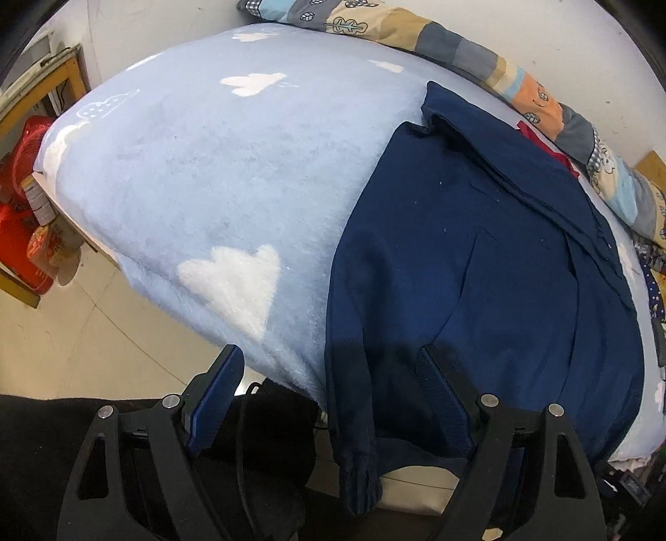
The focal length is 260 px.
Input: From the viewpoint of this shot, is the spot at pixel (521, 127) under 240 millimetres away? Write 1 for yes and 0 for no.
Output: 0
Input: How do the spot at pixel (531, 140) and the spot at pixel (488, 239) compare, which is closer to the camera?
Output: the spot at pixel (488, 239)
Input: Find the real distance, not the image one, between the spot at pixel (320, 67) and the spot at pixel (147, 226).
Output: 354 millimetres
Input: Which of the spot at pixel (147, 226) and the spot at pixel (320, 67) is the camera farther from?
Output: the spot at pixel (320, 67)
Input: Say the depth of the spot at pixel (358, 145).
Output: 208 millimetres
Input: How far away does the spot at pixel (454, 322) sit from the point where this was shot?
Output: 145 millimetres
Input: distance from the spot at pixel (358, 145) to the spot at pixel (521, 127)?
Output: 400 millimetres
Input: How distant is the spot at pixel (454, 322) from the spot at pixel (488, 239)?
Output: 81 millimetres
